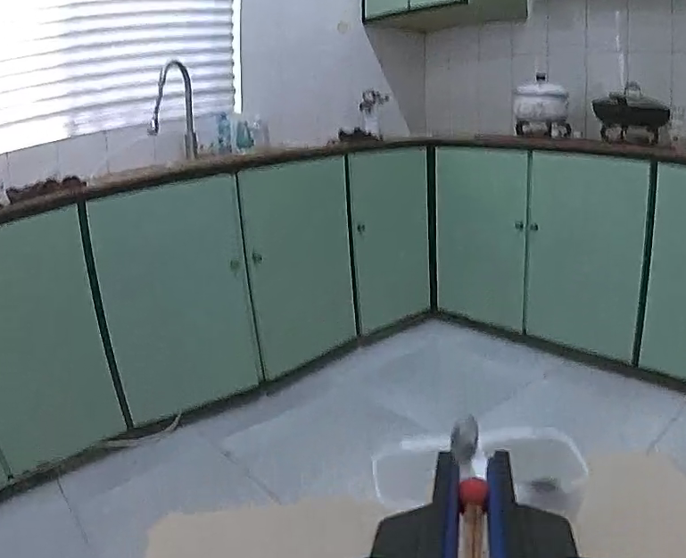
- By what amount is the surface at (319, 64) deeper than the surface at (224, 541)? Round it.
- 6 ft.
- how much farther is the surface at (20, 160) compared to the surface at (525, 470)
Round it.
- 4 ft.
- what is distance of the surface at (471, 337) to the camera
Round it.
- 7 ft.
- What margin of depth does the surface at (491, 346) have over the surface at (290, 163)? Round it.
- 1 ft.
- I want to know how far the surface at (224, 541) is from the surface at (20, 160). Round it.
- 6 ft.
- Now find how far the surface at (290, 163) is from the surface at (525, 470). Round it.
- 5 ft.
- The surface at (319, 64) and the surface at (471, 337): distance? Round it.
- 5 ft.
